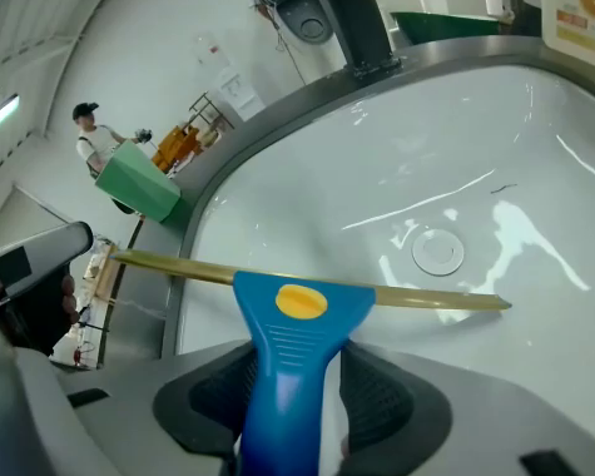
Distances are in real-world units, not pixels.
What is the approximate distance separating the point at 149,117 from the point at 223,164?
336.8 cm

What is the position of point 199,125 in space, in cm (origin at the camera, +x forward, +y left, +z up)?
(238.0, 140.7, 162.6)

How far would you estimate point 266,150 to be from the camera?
191 mm

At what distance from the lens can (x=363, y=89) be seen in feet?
0.49

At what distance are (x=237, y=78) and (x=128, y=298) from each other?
2.39m

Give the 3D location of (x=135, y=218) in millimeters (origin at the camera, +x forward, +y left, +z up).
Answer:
(3258, 3323, 437)

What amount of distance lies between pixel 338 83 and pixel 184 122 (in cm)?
318.3

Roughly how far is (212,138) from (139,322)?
1.97m

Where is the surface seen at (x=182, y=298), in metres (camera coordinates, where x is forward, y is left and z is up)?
(0.153, 0.105, -0.054)

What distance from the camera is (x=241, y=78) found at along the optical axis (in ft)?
5.61

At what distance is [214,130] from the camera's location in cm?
171.3

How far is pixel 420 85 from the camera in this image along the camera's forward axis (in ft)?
0.43

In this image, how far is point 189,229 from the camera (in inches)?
7.18

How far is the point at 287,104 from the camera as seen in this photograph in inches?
7.86

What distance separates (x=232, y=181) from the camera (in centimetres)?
19.4

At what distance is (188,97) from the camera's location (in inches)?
82.02
